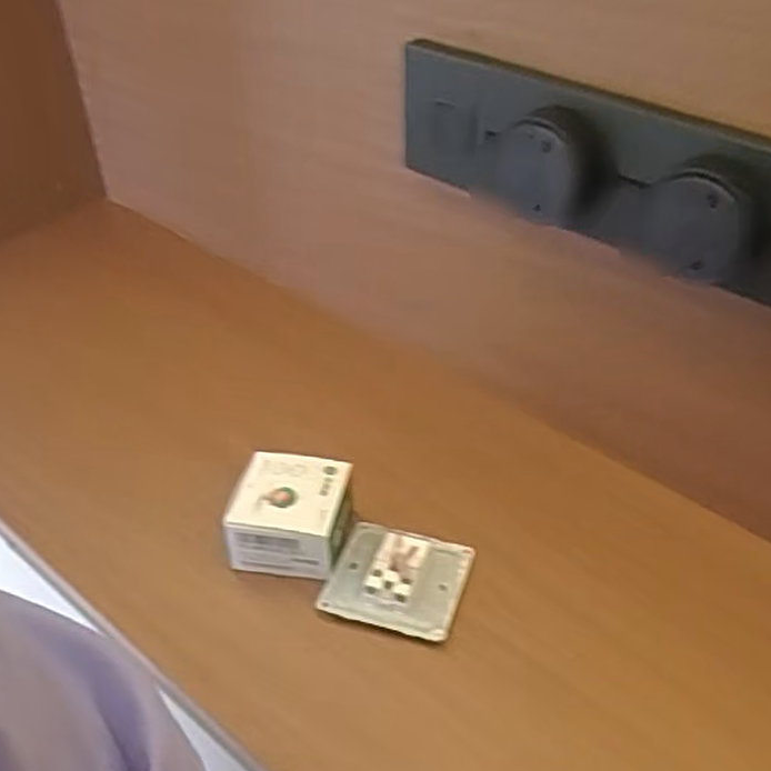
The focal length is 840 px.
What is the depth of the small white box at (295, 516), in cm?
55.5
